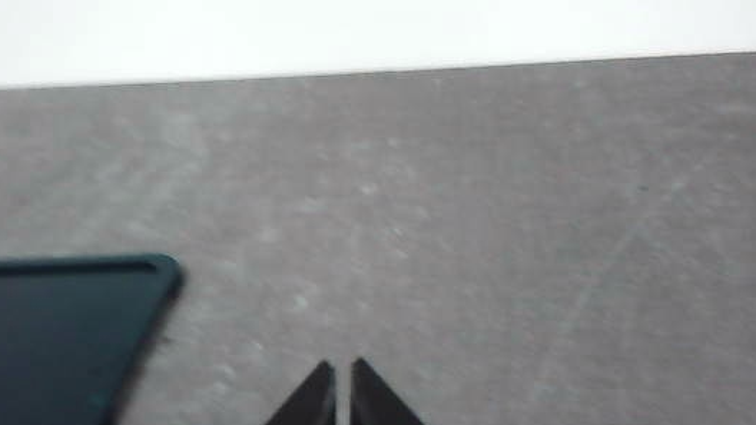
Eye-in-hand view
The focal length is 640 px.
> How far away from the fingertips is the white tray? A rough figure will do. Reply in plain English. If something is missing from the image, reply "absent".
absent
> Find a dark tray and give the pixel. If something is missing from the image, reply "absent".
x=0, y=365
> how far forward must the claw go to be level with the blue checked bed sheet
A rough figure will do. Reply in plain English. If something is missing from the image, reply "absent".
absent
